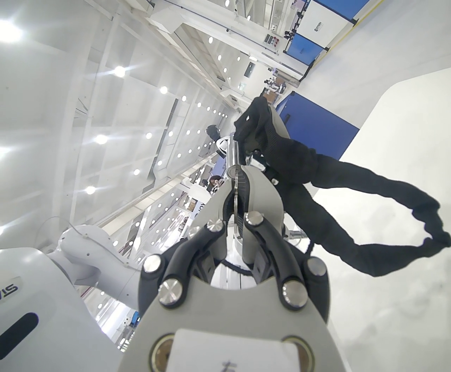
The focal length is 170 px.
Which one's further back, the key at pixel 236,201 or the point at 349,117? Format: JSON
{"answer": "point at 349,117"}
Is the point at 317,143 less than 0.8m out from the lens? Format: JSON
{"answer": false}
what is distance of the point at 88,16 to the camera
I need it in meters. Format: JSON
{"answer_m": 2.083}
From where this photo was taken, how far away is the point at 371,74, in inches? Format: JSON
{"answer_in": 73.3}
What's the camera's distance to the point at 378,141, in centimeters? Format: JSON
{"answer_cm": 45.9}
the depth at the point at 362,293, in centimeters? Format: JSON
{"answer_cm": 30.0}
